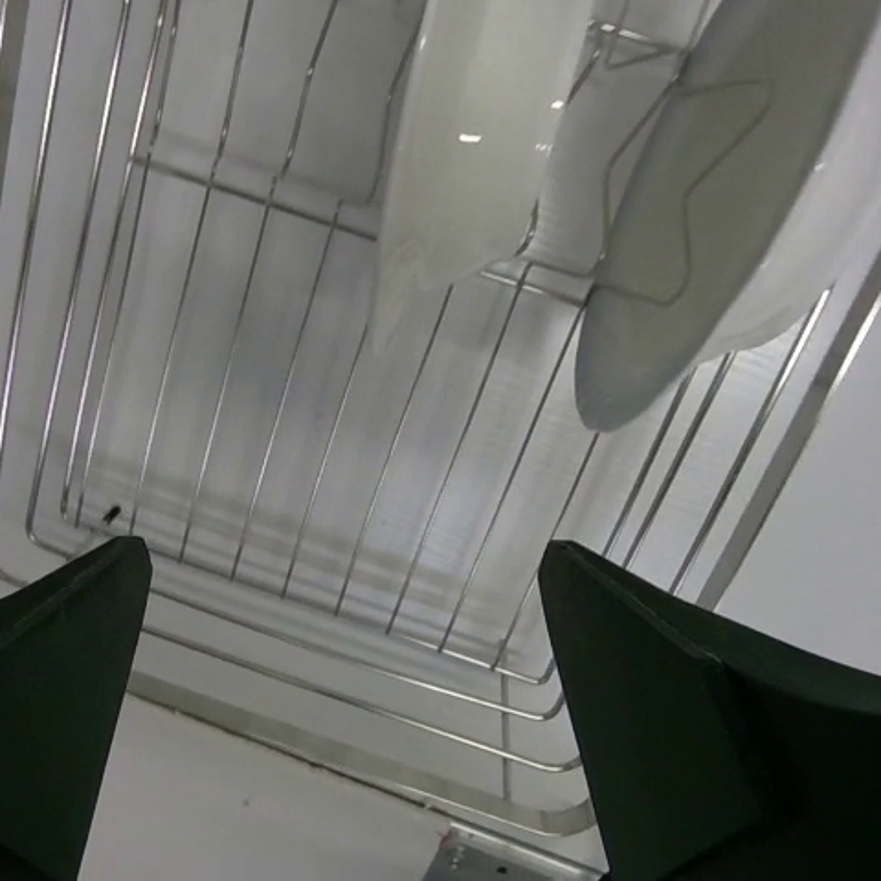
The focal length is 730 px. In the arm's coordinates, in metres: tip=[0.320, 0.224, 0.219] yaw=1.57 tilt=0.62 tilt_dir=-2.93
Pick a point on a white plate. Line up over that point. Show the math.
White plate: at (494, 63)
Going straight down, the gripper lands at: (409, 382)
Error right in the picture ≈ 0.030 m
Error up in the picture ≈ 0.106 m
Picture right, in the arm's axes = (cos(yaw), sin(yaw)) = (cos(1.57), sin(1.57)) = (0.001, 1.000)
Picture up, in the arm's axes = (-sin(yaw), cos(yaw)) = (-1.000, 0.001)
Move = error right × picture right + error up × picture up = 0.030 × (0.001, 1.000) + 0.106 × (-1.000, 0.001) = (-0.106, 0.030) m
New position = tip + move = (0.320, 0.224) + (-0.106, 0.030) = (0.214, 0.254) m
Distance to move = √((-0.106)² + 0.030²) = 0.110 m
Lined up before the move (within 0.02 m)? 0.110 ≥ 0.02, so no
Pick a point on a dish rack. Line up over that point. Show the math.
Dish rack: at (347, 509)
Going straight down, the gripper lands at: (409, 382)
Error right in the picture ≈ -0.032 m
Error up in the picture ≈ -0.069 m
Picture right, in the arm's axes = (cos(yaw), sin(yaw)) = (cos(1.57), sin(1.57)) = (0.001, 1.000)
Picture up, in the arm's axes = (-sin(yaw), cos(yaw)) = (-1.000, 0.001)
Move = error right × picture right + error up × picture up = -0.032 × (0.001, 1.000) + (-0.069) × (-1.000, 0.001) = (0.069, -0.032) m
New position = tip + move = (0.320, 0.224) + (0.069, -0.032) = (0.389, 0.192) m
Distance to move = √(0.069² + (-0.032)²) = 0.076 m
Lined up before the move (within 0.02 m)? 0.076 ≥ 0.02, so no
